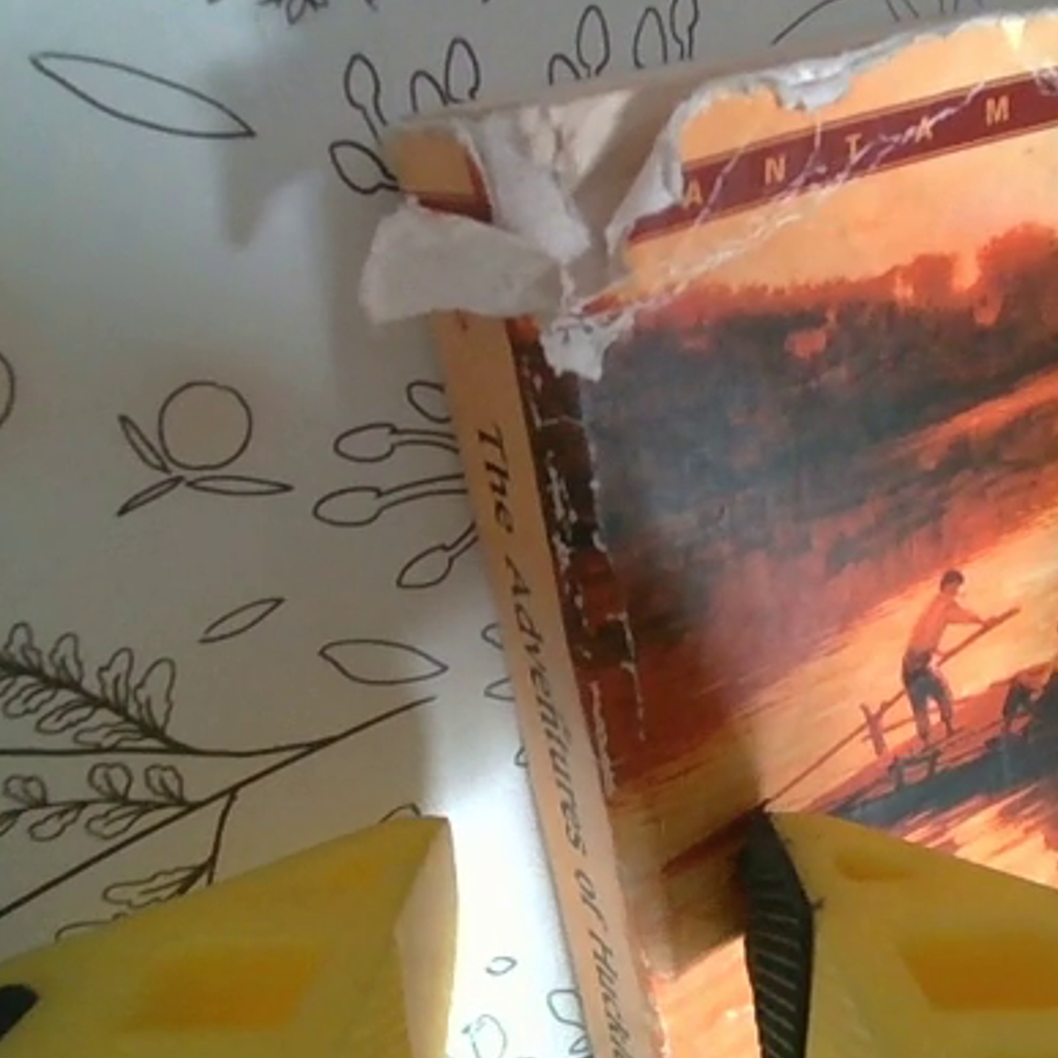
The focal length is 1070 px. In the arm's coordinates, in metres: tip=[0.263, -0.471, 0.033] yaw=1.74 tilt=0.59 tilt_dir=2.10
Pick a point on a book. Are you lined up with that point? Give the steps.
Book: at (928, 389)
Spot straight below the gripper: (609, 861)
Offset right in the picture ≈ 0.024 m
Offset up in the picture ≈ 0.041 m
Picture right, in the arm's axes = (cos(yaw), sin(yaw)) = (cos(1.74), sin(1.74)) = (-0.168, 0.986)
Picture up, in the arm's axes = (-sin(yaw), cos(yaw)) = (-0.986, -0.168)
Move = offset right × picture right + offset up × picture up = 0.024 × (-0.168, 0.986) + 0.041 × (-0.986, -0.168) = (-0.044, 0.017) m
Goal = tip + move = (0.263, -0.471) + (-0.044, 0.017) = (0.219, -0.454) m
Length of the move = √((-0.044)² + 0.017²) = 0.047 m
Lined up (within 0.02 m)? 0.047 ≥ 0.02, so no
